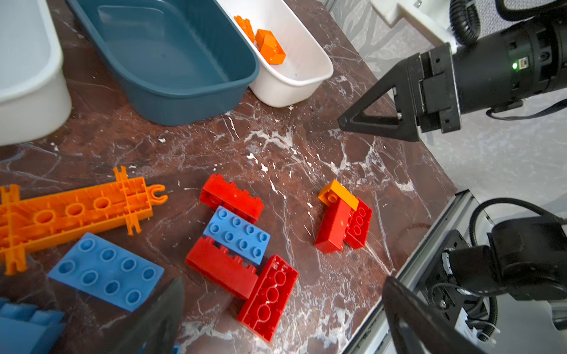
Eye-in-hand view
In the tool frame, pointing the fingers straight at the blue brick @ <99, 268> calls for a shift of 136 millimetres left and 37 millimetres down.
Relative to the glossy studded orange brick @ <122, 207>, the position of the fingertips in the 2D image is lower.
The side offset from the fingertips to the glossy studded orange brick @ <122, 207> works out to 139 millimetres left.
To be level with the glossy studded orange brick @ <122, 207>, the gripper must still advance 85 millimetres.
